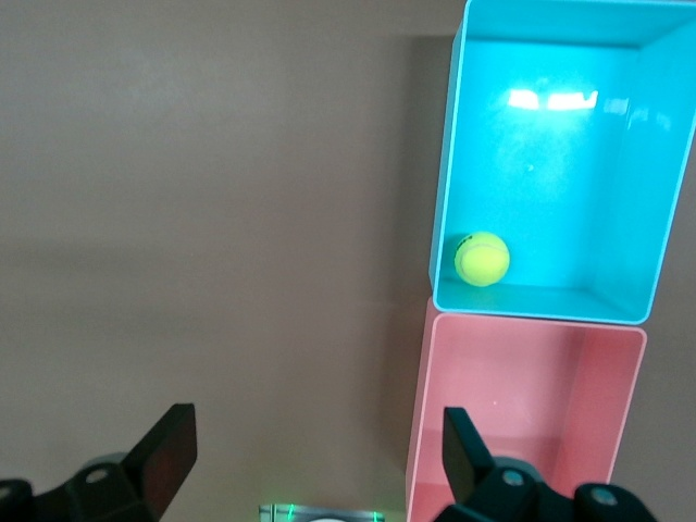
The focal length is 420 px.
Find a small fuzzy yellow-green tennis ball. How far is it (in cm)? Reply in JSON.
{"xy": [482, 258], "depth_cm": 50.0}
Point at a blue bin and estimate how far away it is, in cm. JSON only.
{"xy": [571, 97], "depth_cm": 50.7}
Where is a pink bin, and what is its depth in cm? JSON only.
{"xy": [545, 386], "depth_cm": 59.1}
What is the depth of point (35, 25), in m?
0.505
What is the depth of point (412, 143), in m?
0.524
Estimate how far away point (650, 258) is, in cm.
45.2
